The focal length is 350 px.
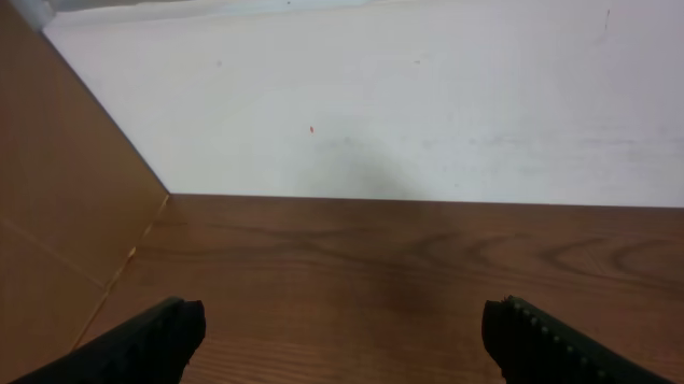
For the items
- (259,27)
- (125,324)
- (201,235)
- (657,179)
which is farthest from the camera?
(201,235)

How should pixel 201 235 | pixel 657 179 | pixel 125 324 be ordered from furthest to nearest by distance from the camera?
1. pixel 201 235
2. pixel 657 179
3. pixel 125 324

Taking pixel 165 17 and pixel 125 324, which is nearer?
pixel 125 324

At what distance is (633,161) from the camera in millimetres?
504

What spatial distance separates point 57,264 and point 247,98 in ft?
1.253

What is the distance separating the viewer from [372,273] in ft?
1.849

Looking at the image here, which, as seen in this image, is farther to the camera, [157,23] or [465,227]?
[465,227]

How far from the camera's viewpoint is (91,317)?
0.584 meters

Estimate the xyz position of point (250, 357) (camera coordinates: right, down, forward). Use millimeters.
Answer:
(-132, 240, 504)

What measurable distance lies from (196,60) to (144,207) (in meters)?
0.342

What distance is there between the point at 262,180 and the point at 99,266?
0.312 metres

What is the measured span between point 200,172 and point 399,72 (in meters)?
0.433

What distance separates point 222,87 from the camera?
523mm

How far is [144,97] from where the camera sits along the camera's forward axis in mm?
560

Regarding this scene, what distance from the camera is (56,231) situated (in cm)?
52.4

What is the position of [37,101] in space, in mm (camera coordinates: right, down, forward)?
(-429, -127, 491)

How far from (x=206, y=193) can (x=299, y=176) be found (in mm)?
227

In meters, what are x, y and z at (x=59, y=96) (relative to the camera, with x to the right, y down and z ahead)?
(-0.420, -0.143, 0.520)

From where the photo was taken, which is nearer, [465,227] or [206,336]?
[206,336]

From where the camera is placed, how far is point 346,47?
1.460ft

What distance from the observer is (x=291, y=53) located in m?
0.462

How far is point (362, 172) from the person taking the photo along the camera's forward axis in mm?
613

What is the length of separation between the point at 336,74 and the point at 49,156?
43.6 centimetres
